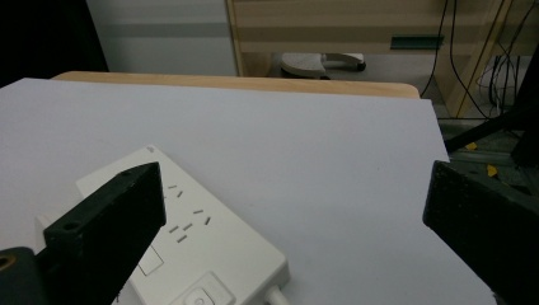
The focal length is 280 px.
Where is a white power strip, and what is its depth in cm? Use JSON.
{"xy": [210, 263], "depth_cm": 18.9}
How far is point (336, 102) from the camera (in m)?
0.40
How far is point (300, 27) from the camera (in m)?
1.34
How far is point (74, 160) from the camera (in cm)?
34.2
